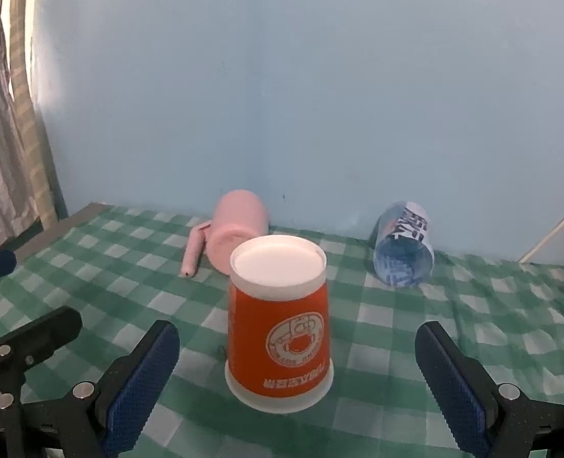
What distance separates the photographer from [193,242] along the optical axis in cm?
39.8

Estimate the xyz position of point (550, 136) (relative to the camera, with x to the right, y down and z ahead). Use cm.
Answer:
(36.4, -13.4, 30.0)

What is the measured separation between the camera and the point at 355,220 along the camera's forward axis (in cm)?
44.4

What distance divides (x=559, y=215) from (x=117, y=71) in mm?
758

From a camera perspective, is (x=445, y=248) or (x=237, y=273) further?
(x=445, y=248)

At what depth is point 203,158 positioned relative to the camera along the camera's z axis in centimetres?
47.5

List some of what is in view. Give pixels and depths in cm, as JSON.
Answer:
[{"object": "wall", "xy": [337, 61], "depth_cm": 35.8}, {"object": "mug", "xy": [236, 230], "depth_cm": 32.9}, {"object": "paper cup", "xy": [279, 328], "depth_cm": 17.5}, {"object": "tablecloth", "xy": [362, 445], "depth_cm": 17.4}, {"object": "tumbler", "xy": [403, 243], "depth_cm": 31.6}]

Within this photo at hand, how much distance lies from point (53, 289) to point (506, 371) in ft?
1.70

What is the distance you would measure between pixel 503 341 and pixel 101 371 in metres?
0.39

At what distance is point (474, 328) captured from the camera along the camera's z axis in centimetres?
27.0

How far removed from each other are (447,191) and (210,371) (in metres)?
0.36

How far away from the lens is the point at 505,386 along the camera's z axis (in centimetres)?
6.3

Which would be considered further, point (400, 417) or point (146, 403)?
point (400, 417)

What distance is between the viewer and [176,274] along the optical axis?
0.36m

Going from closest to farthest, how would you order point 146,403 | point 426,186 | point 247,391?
point 146,403, point 247,391, point 426,186

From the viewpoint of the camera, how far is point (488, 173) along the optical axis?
35.5 cm

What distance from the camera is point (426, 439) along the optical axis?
0.17 meters

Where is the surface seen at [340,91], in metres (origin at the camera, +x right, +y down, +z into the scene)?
(0.074, -0.177, 0.374)
